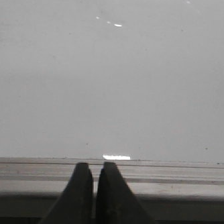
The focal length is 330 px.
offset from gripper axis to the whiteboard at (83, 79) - Left 0.5 centimeters and up 1.6 centimeters.
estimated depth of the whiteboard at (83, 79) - 17.8 centimeters.
